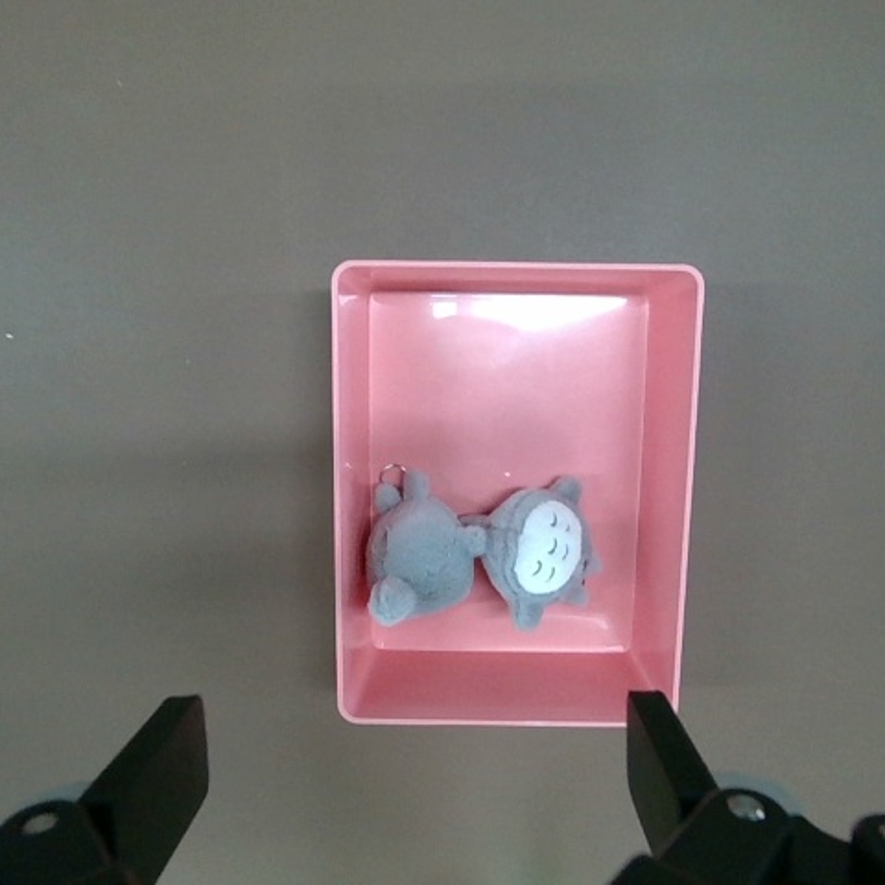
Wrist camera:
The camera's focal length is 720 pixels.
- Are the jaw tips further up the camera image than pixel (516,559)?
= No.
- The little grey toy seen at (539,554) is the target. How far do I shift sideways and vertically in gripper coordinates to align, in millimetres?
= right 68, then down 59
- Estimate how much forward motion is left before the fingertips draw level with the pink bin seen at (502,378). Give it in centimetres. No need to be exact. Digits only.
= 41
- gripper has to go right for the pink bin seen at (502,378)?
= Yes.
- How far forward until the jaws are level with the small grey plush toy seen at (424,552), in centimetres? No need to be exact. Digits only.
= 35
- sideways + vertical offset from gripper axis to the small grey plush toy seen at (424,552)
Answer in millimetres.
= left 14, then down 58
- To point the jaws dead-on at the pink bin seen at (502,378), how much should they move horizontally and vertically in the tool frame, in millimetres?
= right 45, then up 65
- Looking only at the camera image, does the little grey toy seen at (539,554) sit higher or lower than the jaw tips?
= Higher.
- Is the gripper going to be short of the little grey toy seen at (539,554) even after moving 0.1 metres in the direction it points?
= Yes.
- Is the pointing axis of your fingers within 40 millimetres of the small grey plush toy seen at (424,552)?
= No.
